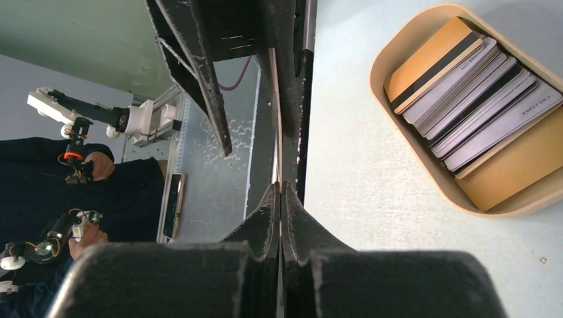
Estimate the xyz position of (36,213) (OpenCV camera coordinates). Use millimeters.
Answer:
(-688, 152, 788)

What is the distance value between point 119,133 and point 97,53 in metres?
0.90

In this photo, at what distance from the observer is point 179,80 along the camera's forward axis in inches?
6.67

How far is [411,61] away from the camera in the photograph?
0.28 metres

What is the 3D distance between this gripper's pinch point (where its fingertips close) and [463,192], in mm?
177

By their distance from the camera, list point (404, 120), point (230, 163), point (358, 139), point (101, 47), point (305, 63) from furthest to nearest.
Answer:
1. point (101, 47)
2. point (230, 163)
3. point (305, 63)
4. point (358, 139)
5. point (404, 120)

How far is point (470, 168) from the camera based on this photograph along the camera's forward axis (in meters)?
0.23

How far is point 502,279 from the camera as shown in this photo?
0.713 feet

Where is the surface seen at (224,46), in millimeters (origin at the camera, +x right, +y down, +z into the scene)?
(-38, -72, 183)

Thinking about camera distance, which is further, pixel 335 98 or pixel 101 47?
pixel 101 47

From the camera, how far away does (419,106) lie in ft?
0.84

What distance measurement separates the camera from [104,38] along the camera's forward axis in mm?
1490

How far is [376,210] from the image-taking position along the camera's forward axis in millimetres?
309

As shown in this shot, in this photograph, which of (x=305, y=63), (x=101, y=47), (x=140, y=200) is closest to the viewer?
(x=305, y=63)

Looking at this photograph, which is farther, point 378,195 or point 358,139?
point 358,139

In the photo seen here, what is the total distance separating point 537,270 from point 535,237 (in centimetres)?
2.3

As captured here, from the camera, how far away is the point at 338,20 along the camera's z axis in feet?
1.33

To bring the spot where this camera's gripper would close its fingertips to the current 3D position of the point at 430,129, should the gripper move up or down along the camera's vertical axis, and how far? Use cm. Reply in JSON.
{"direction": "up", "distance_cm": 4.3}

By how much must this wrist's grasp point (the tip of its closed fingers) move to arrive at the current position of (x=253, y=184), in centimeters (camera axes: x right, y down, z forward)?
(-5.0, 2.6, 33.9)

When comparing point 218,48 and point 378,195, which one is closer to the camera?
point 218,48

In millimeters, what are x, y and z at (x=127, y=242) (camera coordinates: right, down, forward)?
(-481, 255, 871)

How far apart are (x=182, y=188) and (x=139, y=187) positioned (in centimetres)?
36.6

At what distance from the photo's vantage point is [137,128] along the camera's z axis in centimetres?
100.1

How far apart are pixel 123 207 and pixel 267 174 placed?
2.206ft

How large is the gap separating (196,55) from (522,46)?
261 mm

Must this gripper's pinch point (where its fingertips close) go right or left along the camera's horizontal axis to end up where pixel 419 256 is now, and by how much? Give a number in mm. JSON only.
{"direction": "right", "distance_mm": 17}

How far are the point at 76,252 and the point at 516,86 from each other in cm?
88.1
